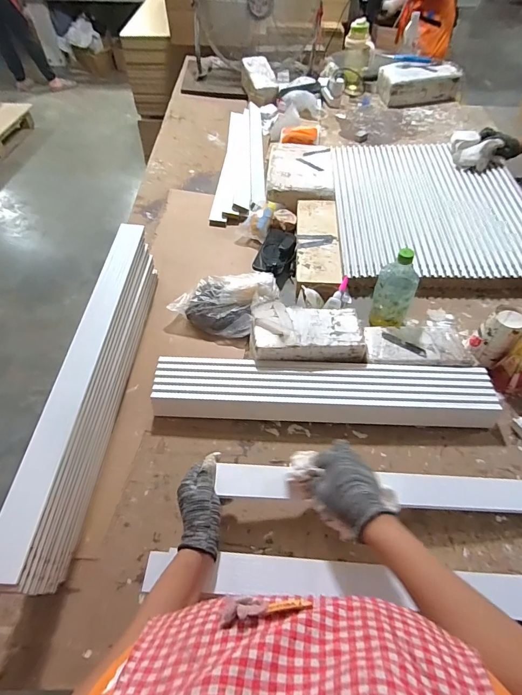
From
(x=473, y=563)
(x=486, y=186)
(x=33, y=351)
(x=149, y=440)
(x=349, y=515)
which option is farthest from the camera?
(x=33, y=351)

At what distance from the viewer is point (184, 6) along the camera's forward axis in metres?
1.847

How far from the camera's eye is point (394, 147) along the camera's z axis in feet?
4.287

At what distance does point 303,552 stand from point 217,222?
2.923 ft

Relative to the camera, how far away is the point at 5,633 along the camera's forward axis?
53.0 cm

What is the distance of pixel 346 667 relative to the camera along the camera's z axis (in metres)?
0.216

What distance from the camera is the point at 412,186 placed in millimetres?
1169

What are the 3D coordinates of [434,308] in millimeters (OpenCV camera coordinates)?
(427, -95, 909)

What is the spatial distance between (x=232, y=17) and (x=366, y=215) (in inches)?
57.22

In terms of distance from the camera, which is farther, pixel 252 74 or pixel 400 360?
pixel 252 74

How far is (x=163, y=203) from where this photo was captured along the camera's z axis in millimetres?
1147

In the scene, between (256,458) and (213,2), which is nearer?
(256,458)

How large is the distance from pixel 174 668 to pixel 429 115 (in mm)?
1960

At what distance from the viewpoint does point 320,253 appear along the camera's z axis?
3.066ft

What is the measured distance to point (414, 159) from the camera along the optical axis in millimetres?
1249

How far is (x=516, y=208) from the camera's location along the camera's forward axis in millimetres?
1080

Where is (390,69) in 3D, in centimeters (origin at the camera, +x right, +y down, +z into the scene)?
(57.8, -124.4, 165.3)

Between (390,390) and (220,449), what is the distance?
350 mm

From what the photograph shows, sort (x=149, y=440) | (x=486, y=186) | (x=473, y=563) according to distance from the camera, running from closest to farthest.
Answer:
(x=473, y=563) → (x=149, y=440) → (x=486, y=186)

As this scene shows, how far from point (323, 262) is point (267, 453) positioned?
1.595ft

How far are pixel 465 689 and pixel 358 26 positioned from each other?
7.194ft

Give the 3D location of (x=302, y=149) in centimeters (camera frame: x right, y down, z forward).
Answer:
(13.8, -65.2, 121.5)
